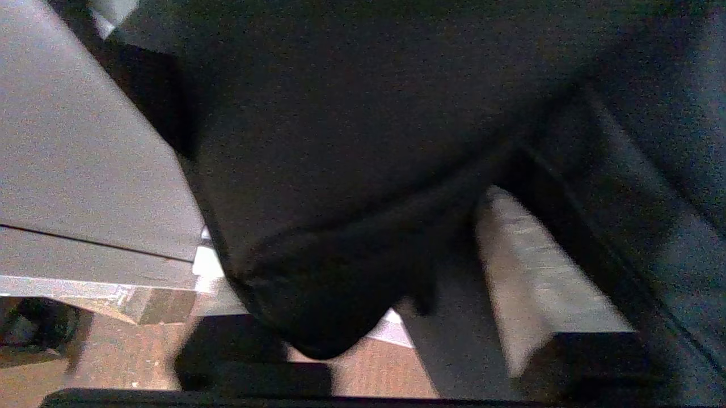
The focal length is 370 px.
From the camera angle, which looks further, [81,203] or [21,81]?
[81,203]

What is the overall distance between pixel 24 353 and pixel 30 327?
0.080ft

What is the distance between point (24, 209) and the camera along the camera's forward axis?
0.483 feet

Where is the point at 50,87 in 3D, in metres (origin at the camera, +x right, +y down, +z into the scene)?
(-0.124, -0.048, 0.143)

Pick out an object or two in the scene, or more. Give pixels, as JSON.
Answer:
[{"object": "bag", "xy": [340, 141]}]

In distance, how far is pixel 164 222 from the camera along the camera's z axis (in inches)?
8.36

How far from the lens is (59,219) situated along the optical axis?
0.161 metres

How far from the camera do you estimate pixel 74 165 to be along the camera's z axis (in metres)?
0.159

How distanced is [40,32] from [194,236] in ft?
0.434

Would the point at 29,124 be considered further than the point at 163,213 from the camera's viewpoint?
No

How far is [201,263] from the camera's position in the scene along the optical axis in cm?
24.7

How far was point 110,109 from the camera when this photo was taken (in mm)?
167

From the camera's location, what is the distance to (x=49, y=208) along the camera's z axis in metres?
0.156

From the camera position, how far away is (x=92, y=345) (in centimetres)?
31.1

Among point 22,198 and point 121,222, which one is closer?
point 22,198

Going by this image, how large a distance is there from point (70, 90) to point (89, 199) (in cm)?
4.9

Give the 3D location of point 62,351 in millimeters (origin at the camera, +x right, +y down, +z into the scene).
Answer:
(-244, 115, 294)
